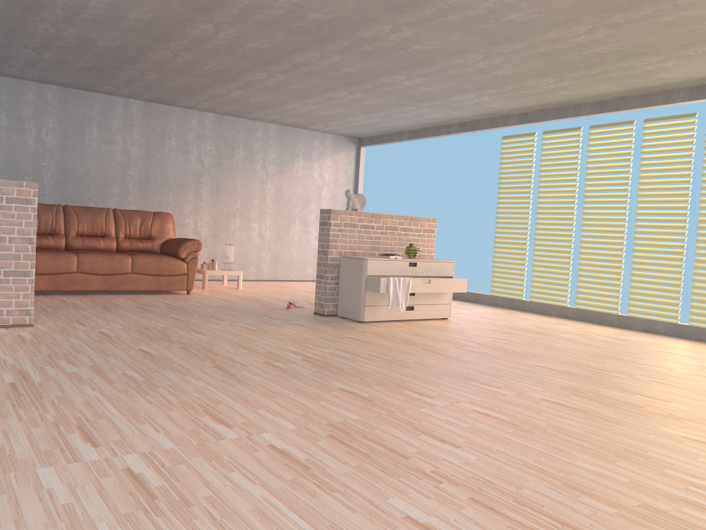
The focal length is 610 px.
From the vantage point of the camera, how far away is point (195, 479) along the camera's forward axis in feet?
6.48

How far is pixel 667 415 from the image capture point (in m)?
3.11

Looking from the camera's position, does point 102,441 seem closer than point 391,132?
Yes

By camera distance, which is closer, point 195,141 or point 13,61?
point 13,61

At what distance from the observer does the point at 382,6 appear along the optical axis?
4.40m

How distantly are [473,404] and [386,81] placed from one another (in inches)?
171

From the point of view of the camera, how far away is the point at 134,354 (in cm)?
378

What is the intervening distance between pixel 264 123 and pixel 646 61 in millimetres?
5746

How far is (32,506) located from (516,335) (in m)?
4.54

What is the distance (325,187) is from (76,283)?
15.5 ft

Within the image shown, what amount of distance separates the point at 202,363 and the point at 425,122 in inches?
236

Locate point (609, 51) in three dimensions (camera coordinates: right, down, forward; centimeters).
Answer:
(213, -178, 509)

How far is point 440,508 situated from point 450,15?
3709 millimetres

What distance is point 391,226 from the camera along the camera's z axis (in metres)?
6.40

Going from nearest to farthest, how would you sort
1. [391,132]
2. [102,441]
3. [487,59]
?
[102,441], [487,59], [391,132]

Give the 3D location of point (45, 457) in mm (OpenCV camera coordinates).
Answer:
(-1048, 655, 2085)

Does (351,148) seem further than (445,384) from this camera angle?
Yes

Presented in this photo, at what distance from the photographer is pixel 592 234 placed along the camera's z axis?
22.7 ft

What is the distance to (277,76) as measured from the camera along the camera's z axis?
259 inches

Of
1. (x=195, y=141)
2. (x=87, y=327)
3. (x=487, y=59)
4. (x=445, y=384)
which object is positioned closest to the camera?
(x=445, y=384)

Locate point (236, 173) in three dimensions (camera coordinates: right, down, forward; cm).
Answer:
(-176, -139, 927)

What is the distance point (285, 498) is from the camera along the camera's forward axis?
1.88m

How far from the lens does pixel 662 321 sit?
20.3 feet
